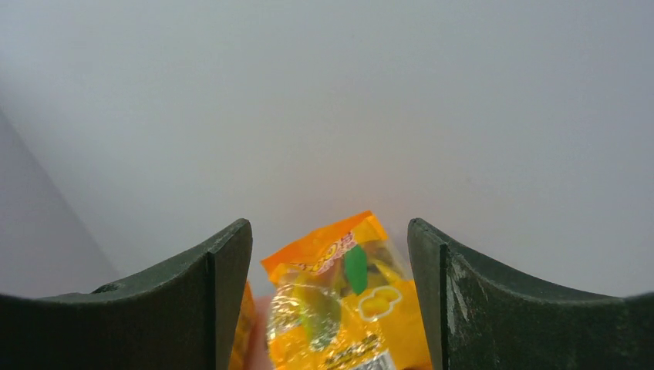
which is nearer, the spot at (471, 48) or the spot at (414, 129)
spot at (471, 48)
Measure how far the spot at (167, 38) and the spot at (289, 179) are from each other. In cm, please. Roughly is fine. Digits only.
23
Checking: how far is the spot at (246, 183) from my camera right now (cm)? Roughly is fine. Digits only.
47
distance camera the spot at (167, 38)
In cm, please. Roughly is fine. Digits only.
41
How far does the camera sit from the spot at (32, 27) (cm)? Roughly is fine. Digits only.
50
